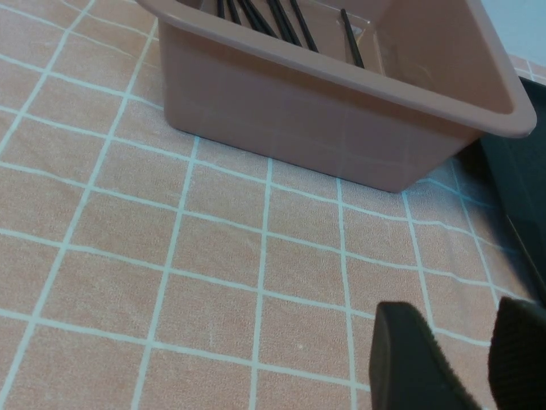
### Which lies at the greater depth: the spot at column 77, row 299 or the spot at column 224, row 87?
spot at column 224, row 87

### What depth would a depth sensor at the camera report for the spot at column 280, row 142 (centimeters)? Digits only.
30.9

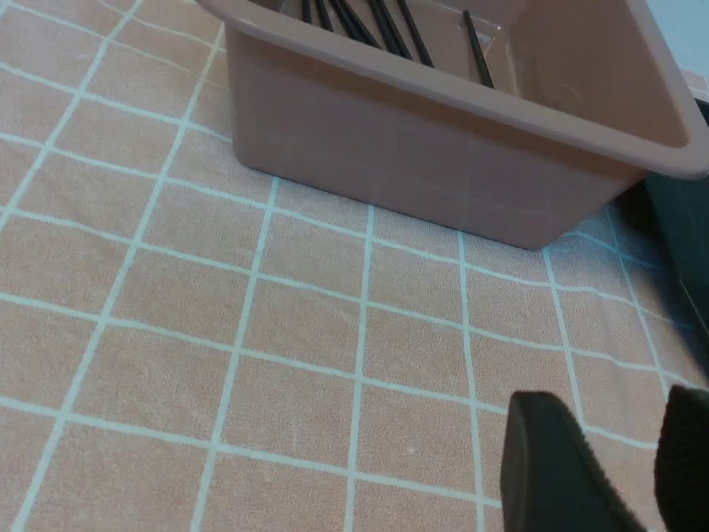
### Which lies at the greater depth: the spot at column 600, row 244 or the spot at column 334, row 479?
spot at column 600, row 244

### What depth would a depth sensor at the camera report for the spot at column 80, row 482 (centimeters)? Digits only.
19.8

